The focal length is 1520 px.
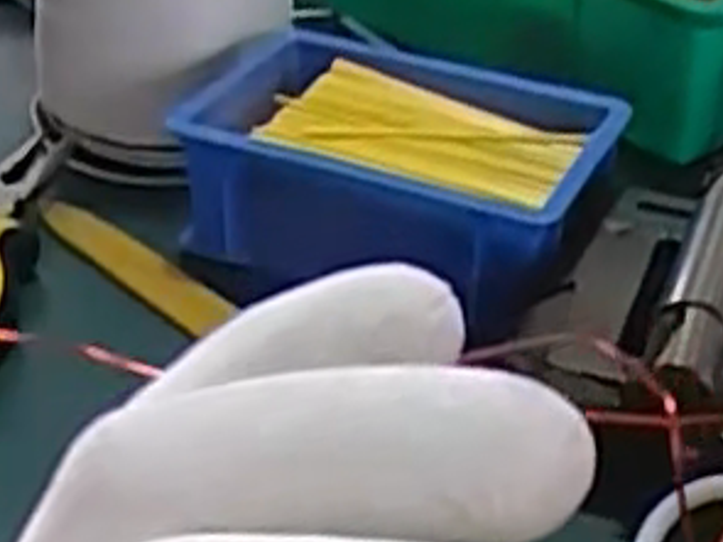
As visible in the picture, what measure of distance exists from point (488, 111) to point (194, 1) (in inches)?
5.00

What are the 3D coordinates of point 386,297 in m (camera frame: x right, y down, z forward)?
(0.003, 0.003, 0.182)

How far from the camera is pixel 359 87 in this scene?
1.850 feet

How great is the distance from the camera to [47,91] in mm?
625

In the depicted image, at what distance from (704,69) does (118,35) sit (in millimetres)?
234

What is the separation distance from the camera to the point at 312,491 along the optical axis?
15.7 centimetres

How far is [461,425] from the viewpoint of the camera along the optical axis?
154 mm

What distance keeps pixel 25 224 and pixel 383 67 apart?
145 millimetres

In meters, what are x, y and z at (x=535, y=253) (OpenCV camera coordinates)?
(0.056, -0.006, 0.487)

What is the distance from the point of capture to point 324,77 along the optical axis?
1.839ft

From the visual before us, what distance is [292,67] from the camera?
0.574m

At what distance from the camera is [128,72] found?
615mm

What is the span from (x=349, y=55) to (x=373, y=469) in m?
0.437

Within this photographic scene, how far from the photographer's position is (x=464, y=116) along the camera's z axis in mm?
557

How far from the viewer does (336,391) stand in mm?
164

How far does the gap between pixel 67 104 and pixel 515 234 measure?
0.732ft

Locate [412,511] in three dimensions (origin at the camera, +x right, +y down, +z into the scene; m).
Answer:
(0.005, 0.024, 0.152)
